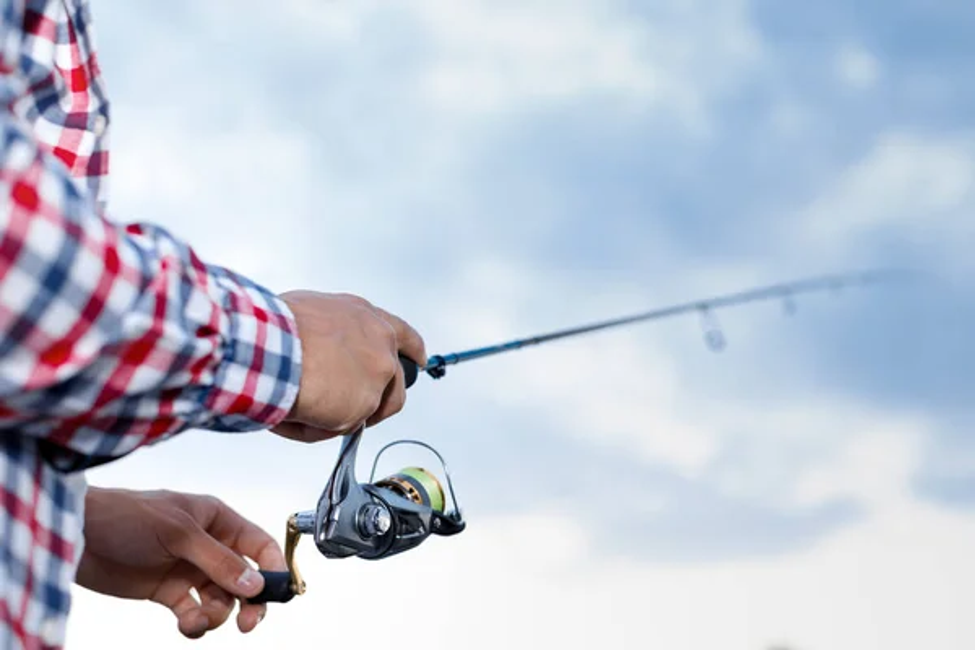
wondering how long the reel spool is
approx. 0.05 metres

